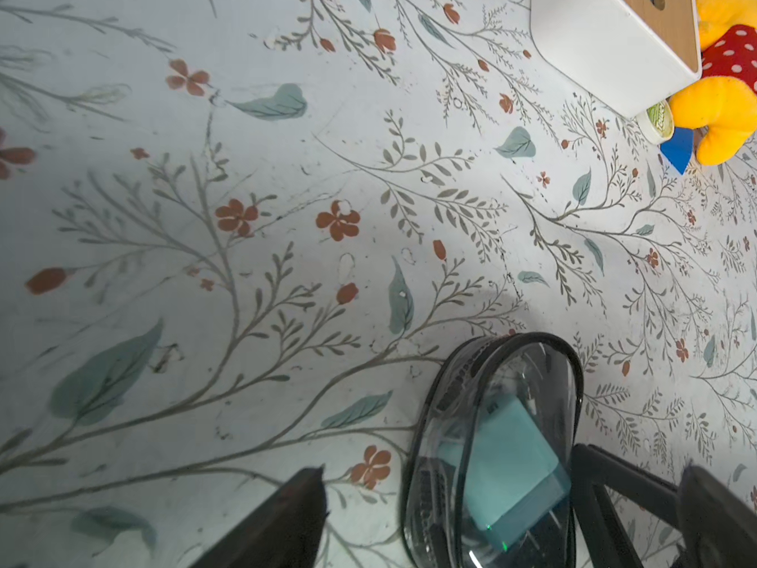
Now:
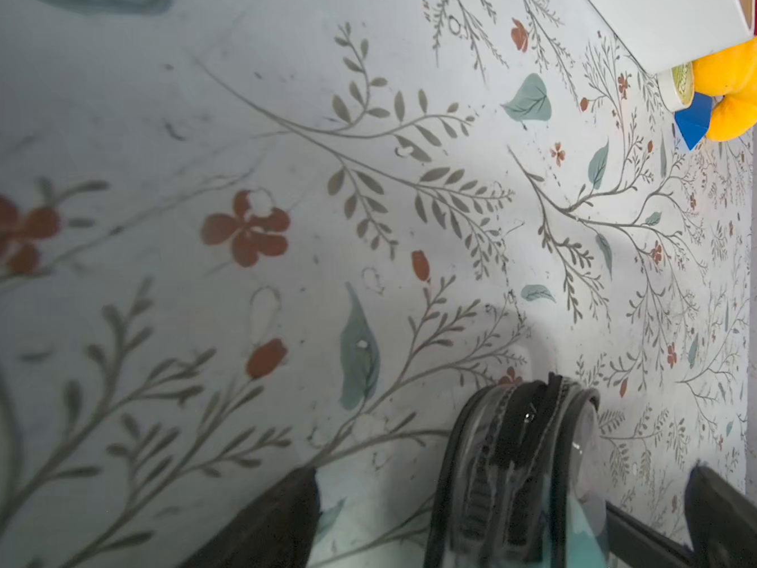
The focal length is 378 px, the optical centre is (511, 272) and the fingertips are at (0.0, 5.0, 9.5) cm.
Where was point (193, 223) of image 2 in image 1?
[312, 216]
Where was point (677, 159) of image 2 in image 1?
[667, 182]
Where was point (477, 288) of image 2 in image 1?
[481, 269]
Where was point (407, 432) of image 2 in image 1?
[433, 358]
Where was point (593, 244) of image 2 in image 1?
[582, 246]
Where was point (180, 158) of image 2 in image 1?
[307, 184]
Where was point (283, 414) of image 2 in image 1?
[356, 328]
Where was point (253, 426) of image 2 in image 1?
[340, 331]
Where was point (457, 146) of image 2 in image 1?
[462, 175]
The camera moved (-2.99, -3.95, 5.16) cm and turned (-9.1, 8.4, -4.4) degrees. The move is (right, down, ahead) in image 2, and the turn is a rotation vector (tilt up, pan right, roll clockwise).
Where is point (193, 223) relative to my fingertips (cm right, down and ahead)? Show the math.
Same point in image 1: (312, 216)
Lens distortion: small
Corrected for the turn = (312, 216) rotated by (9.1, -8.4, 4.4) degrees = (232, 124)
Parallax in y = 124 - 223 = -99 px
Pixels from centre = 124 - 272 = -148 px
Depth = (focal length · move down - pixels from centre · move ahead) / parallax = (378 · (-3.95) - (-148) · 5.16) / (-99) = (-1493.1 - (-763.68)) / (-99) = -729.42 / (-99) = 7.4 cm
Right of the camera = (x - centre x) · depth / focal length = (193 - 511) · 7.4 / 378 = -6.2 cm
Down from the camera = (y - centre y) · depth / focal length = (223 - 272) · 7.4 / 378 = -1.0 cm
From the fingertips = (right, down, depth) - fingertips = (-6.2, -1.0, 7.4) - (0.0, 5.0, 9.5) = (-6.2, -6.0, -2.1) cm
Between the fingers? no
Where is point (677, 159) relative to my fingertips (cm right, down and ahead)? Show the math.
Same point in image 1: (667, 182)
Lens distortion: small
Corrected for the turn = (667, 182) rotated by (9.1, -8.4, 4.4) degrees = (620, 132)
Parallax in x = 620 - 677 = -57 px
Pixels from centre = 620 - 511 = 109 px
Depth = (focal length · move right - pixels from centre · move ahead) / parallax = (378 · (-2.99) - 109 · 5.16) / (-57) = (-1130.22 - 562.44) / (-57) = -1692.66 / (-57) = 29.7 cm
Right of the camera ≈ 13.0 cm
Down from the camera ≈ -8.3 cm
From the fingertips = (right, down, depth) - fingertips = (13.0, -8.3, 29.7) - (0.0, 5.0, 9.5) = (13.0, -13.3, 20.2) cm
Between the fingers? no
